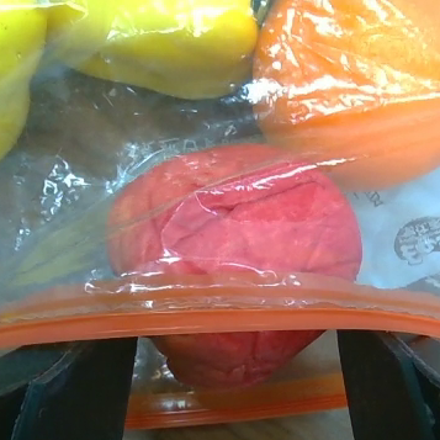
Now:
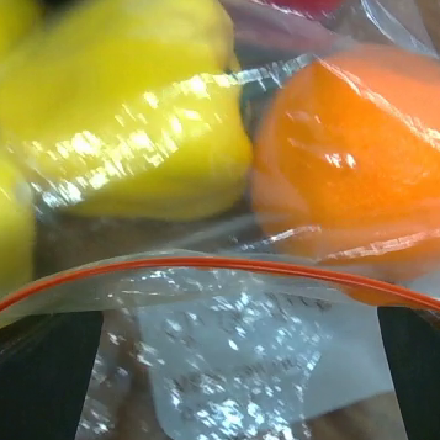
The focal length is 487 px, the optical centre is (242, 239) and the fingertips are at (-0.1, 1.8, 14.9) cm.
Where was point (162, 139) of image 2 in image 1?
[175, 6]
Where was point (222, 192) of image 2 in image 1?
[223, 72]
